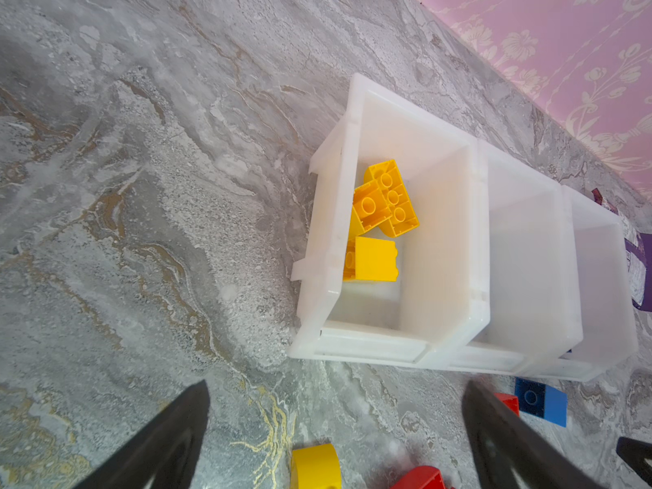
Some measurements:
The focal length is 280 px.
(1) If the yellow lego @ (315, 471) were moved to the other side of the blue lego @ (540, 399), which way would it travel in the picture, right or left? Return JSON.
Solution: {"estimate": "right"}
(2) After a horizontal flip of the picture, would the yellow lego @ (315, 471) sit further to the left or right than the blue lego @ (540, 399)? Return JSON.
Solution: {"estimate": "right"}
(3) With only the camera's flash lighting them and equally reflective surfaces, which should I tell someone will look dimmer, the blue lego @ (540, 399) or the yellow lego @ (315, 471)? Return JSON.
Solution: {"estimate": "the blue lego"}
